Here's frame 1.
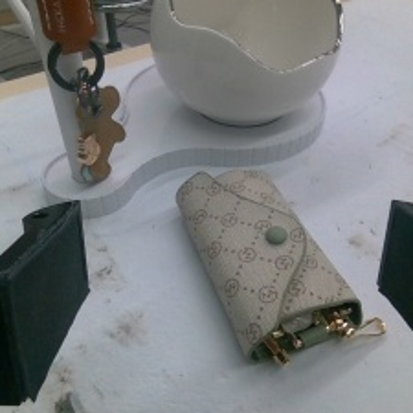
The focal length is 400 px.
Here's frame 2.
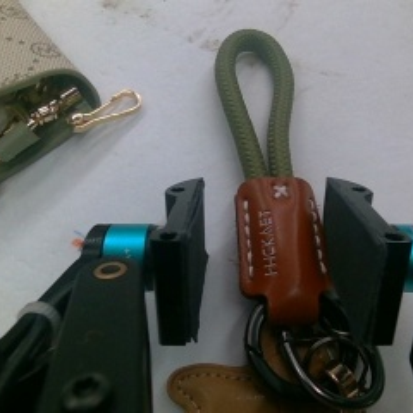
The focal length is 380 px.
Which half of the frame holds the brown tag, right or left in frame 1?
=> left
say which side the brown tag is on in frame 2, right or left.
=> right
